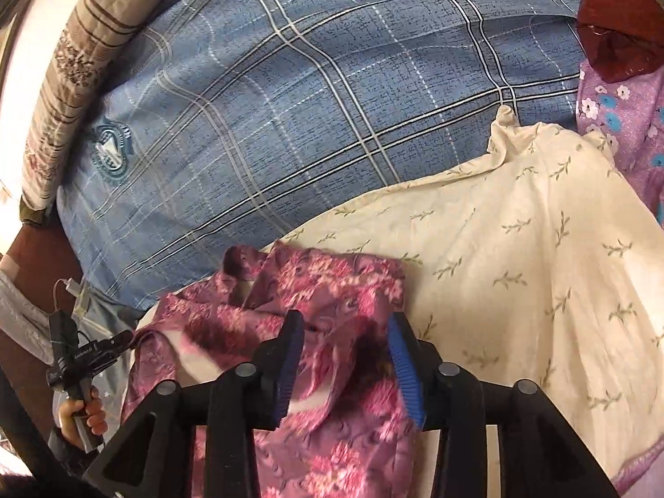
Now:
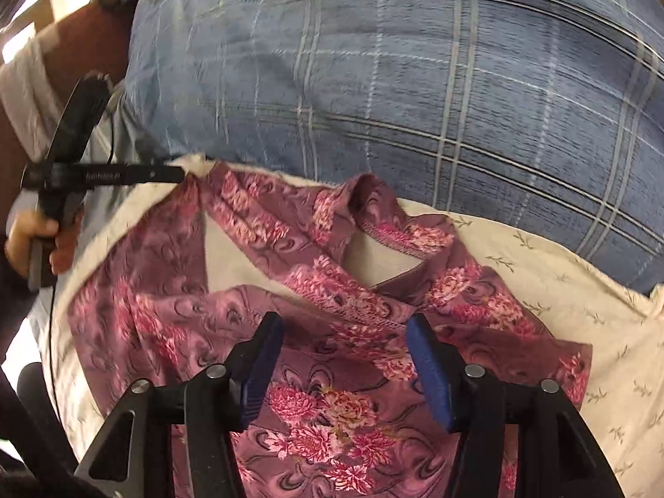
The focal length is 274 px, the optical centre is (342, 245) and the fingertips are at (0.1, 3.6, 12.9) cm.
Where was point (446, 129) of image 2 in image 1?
[249, 190]
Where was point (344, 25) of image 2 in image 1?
[173, 171]
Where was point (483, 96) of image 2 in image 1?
[251, 155]
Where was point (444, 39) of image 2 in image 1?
[215, 140]
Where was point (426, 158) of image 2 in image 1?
[254, 214]
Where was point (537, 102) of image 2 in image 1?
[275, 130]
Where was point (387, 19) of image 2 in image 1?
[187, 152]
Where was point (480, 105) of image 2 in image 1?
[252, 161]
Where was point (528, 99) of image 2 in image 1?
[270, 133]
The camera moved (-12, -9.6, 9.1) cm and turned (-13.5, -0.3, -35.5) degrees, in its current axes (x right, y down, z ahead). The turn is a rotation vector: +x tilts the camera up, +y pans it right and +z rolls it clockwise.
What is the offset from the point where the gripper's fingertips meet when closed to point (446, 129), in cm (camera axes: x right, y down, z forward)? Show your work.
Same point in image 1: (249, 190)
Lens distortion: too large to triangulate
Depth by eye ≈ 20.8 cm
Right of the camera ≈ 8.9 cm
Down from the camera ≈ -9.9 cm
Offset = (right, down, depth) - fingertips = (8.9, -9.9, 20.8) - (0.1, 3.6, 12.9) = (8.8, -13.5, 7.9) cm
Is that point where the fingertips would close? no
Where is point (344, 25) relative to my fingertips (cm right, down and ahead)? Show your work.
Same point in image 1: (173, 171)
Lens distortion: too large to triangulate
Depth by eye ≈ 20.1 cm
Right of the camera ≈ 0.2 cm
Down from the camera ≈ -21.2 cm
Offset = (right, down, depth) - fingertips = (0.2, -21.2, 20.1) - (0.1, 3.6, 12.9) = (0.1, -24.8, 7.2) cm
Is that point where the fingertips would close? no
